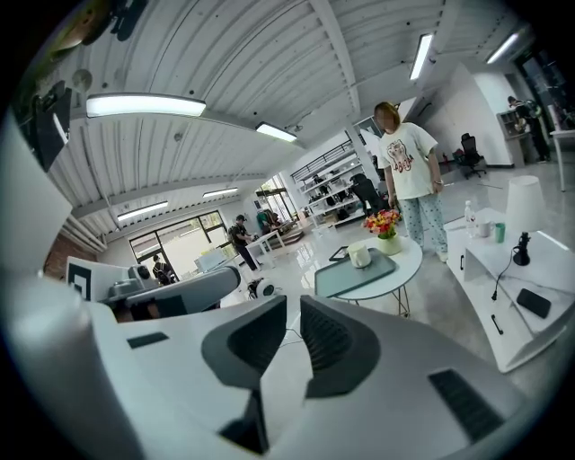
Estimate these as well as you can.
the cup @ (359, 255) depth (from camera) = 0.5 metres
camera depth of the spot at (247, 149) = 2.9 metres
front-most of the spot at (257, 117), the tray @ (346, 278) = The tray @ (346, 278)
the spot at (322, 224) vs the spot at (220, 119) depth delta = 2.3 metres
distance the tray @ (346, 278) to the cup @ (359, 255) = 0.1 metres
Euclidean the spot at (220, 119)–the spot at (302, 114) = 1.8 metres
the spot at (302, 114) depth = 2.4 metres
